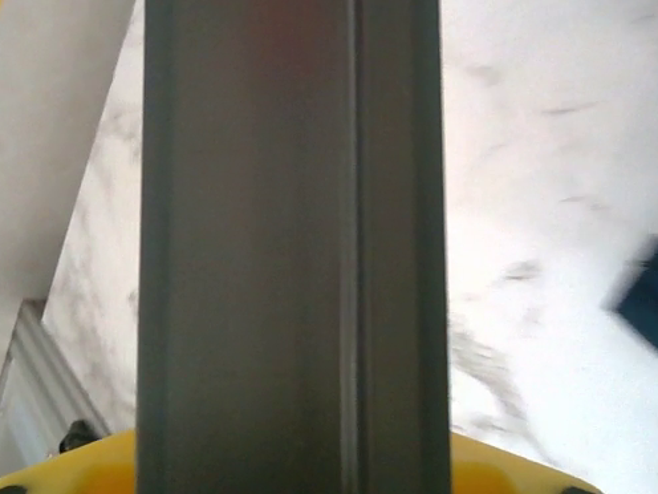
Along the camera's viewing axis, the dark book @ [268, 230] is 2.1 inches out.
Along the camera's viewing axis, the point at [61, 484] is 2.5 inches out.
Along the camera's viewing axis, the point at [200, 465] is 2.1 inches out.
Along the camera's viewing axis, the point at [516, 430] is 9.0 inches out.
